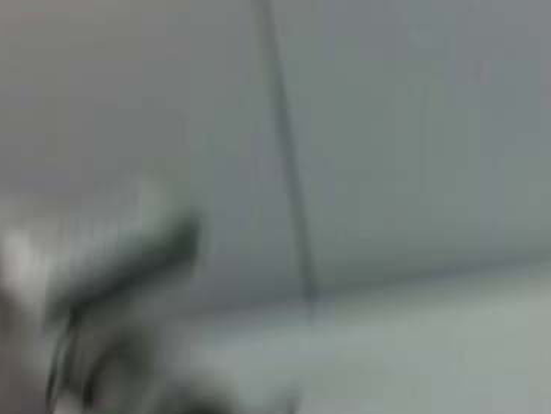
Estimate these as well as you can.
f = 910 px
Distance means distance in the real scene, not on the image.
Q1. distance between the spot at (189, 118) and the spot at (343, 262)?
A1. 19 cm

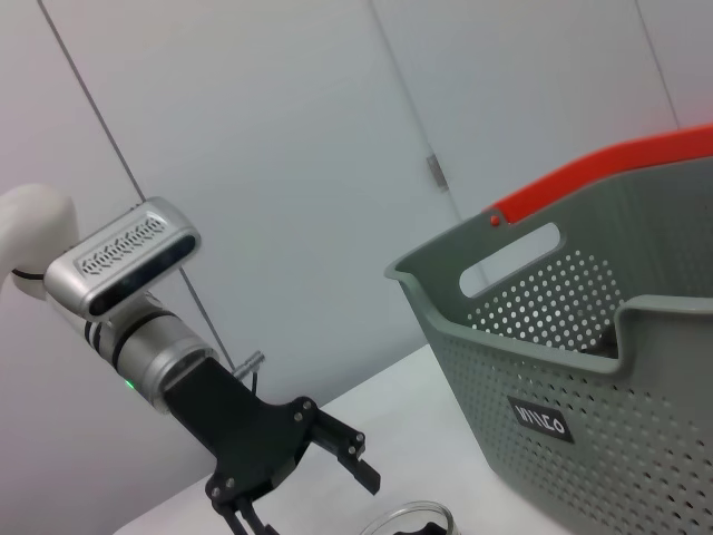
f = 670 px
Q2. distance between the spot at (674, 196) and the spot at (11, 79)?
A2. 70 cm

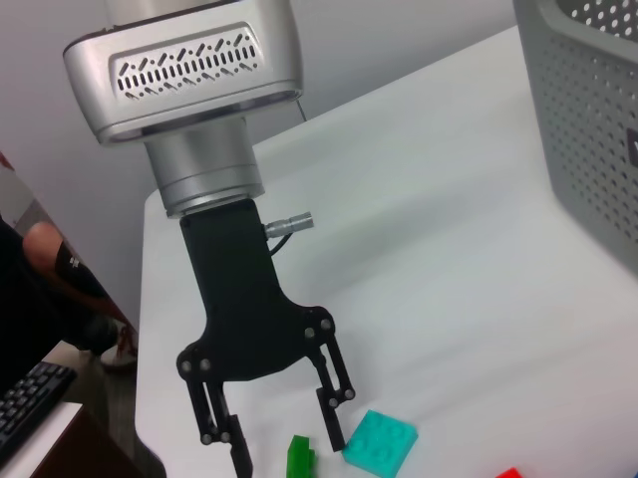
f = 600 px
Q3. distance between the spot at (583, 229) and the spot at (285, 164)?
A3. 34 cm

